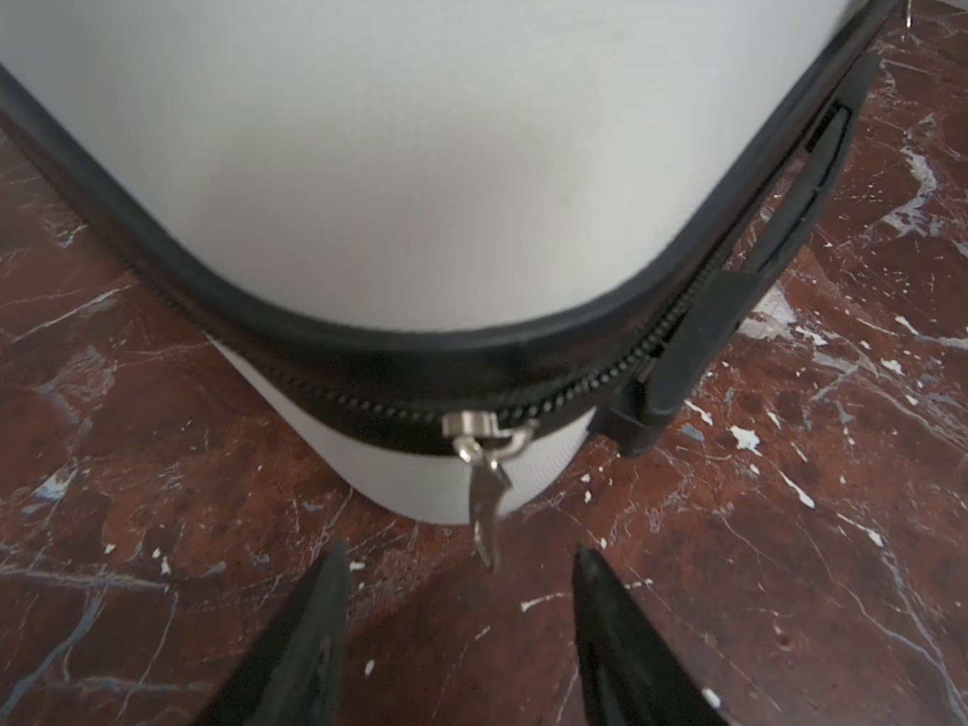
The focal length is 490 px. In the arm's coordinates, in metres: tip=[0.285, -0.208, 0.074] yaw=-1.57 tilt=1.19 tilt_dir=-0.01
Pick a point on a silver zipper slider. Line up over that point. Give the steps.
Silver zipper slider: at (484, 444)
Going straight down, the gripper lands at: (452, 644)
Gap right in the image ≈ 0.005 m
Gap up in the image ≈ 0.013 m
Image right, in the arm's axes = (cos(yaw), sin(yaw)) = (cos(-1.57), sin(-1.57)) = (0.001, -1.000)
Image up, in the arm's axes = (-sin(yaw), cos(yaw)) = (1.000, 0.001)
Move = gap right · image right + gap up · image up = 0.005 · (0.001, -1.000) + 0.013 · (1.000, 0.001) = (0.013, -0.005) m
Goal = tip + move = (0.285, -0.208) + (0.013, -0.005) = (0.298, -0.213) m
Distance to move = √(0.013² + (-0.005)²) = 0.014 m
Lined up already (within 0.02 m)? 0.014 < 0.02, so yes
